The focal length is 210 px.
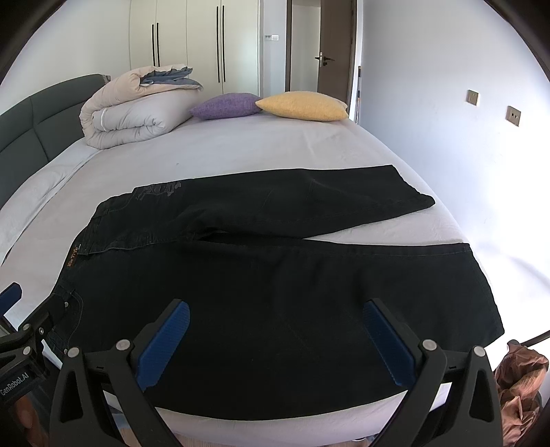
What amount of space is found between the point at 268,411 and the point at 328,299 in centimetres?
14.3

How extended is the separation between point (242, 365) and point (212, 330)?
51mm

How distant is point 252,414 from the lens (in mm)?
149

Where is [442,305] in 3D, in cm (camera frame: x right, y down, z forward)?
(22.5, 9.1, 21.3)

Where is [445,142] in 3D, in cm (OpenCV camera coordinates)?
(127.1, -71.6, 109.7)

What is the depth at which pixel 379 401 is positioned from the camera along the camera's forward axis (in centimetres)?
15.3

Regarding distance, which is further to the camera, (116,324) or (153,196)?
(153,196)

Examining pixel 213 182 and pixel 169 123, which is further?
pixel 169 123

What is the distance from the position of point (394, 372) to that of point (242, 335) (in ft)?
0.559

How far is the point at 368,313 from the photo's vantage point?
10.5 centimetres

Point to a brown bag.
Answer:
[519,375]

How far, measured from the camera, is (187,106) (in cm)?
95.0

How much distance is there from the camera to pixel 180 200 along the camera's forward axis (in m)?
0.381

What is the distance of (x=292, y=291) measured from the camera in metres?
0.247

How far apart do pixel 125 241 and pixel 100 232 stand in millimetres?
85

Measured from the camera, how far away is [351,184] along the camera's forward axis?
41.7 cm

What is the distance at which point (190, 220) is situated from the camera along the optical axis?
316 millimetres

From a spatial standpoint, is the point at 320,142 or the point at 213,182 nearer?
the point at 213,182
